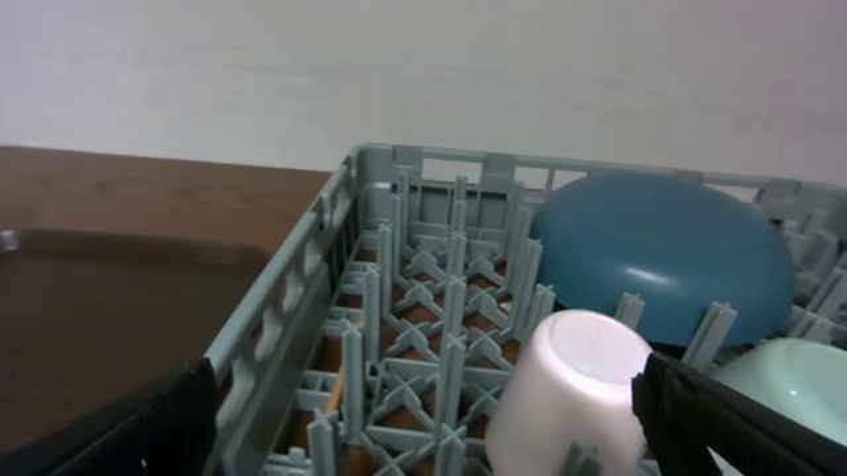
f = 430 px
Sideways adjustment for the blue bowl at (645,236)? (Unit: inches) Looks like 6.3 inches to the right.
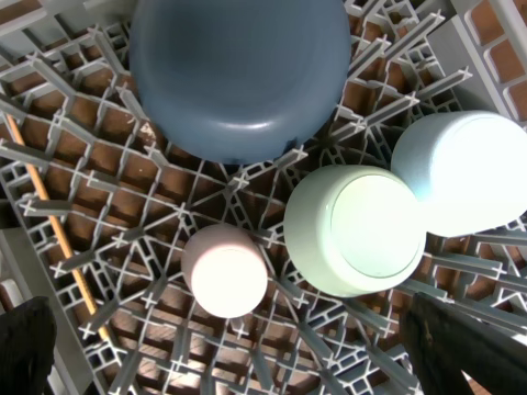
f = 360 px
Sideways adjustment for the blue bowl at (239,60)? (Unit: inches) Looks like 0.5 inches to the right.
